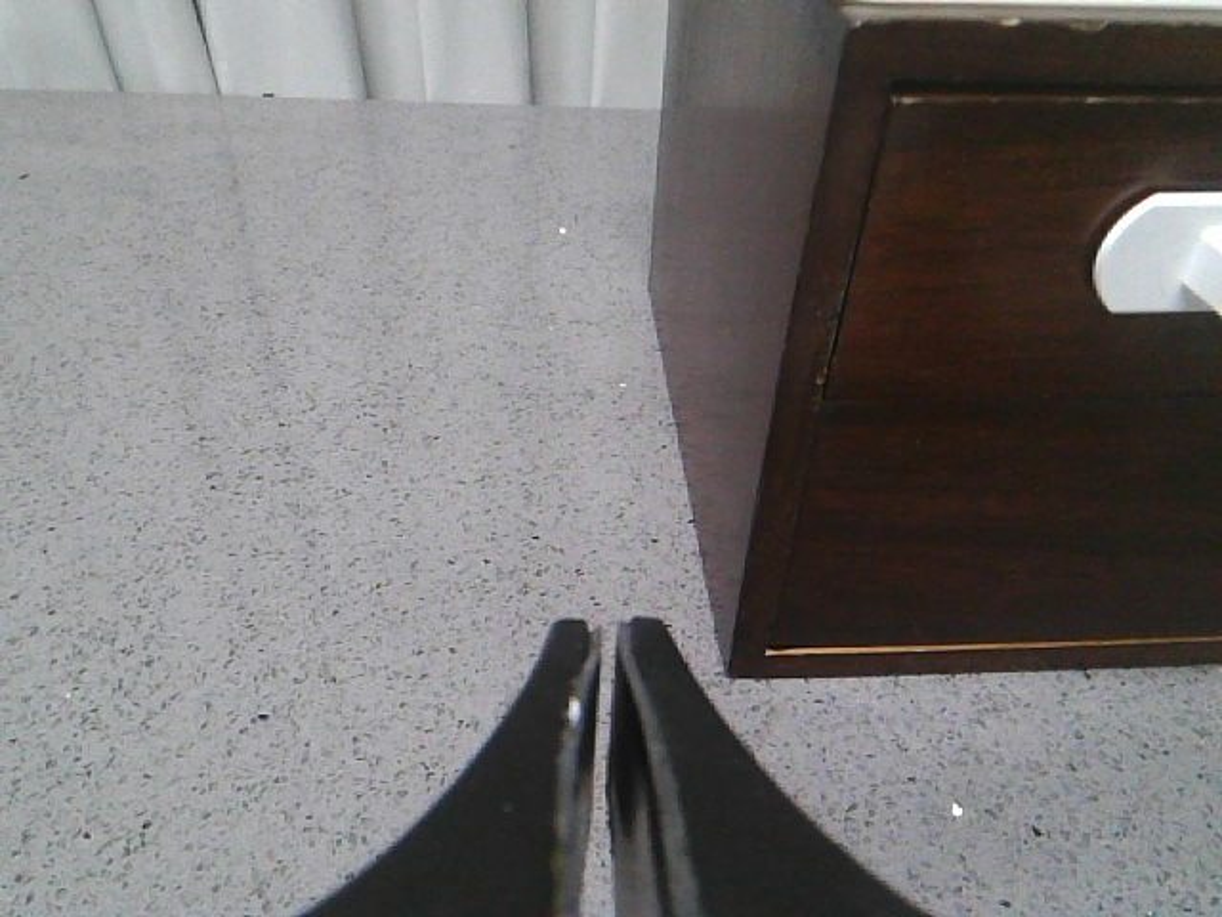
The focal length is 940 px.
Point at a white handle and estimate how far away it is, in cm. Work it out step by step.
Pixel: (1159, 256)
Edge pixels: (1158, 193), (1158, 312)
Span in the image = 312 - 193 = 119 px
Actual span ~ 2.8 cm
Distance from the camera = focal length * actual span / span in the image = 940 * 2.8 / 119 = 22.1 cm
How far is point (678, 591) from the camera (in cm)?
33.9
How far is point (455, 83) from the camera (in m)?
0.679
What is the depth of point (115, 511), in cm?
36.4
